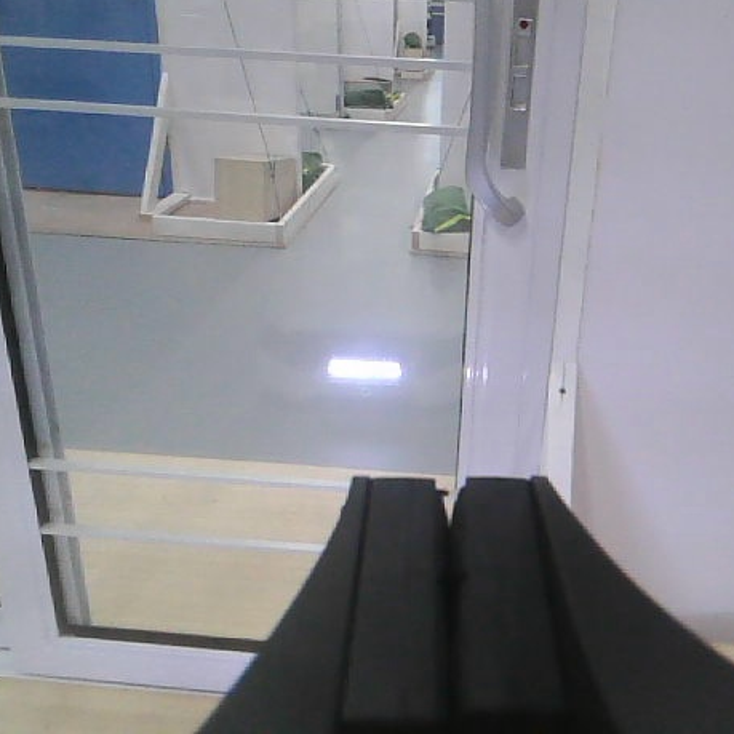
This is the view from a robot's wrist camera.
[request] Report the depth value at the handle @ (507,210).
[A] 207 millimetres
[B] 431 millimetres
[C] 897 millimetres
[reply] C
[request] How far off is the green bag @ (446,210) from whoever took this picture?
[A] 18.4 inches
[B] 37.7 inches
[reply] B
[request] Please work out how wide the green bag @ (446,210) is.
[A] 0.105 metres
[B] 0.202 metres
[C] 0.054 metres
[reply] C
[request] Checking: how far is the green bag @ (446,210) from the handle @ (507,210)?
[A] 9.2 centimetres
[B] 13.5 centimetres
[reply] A
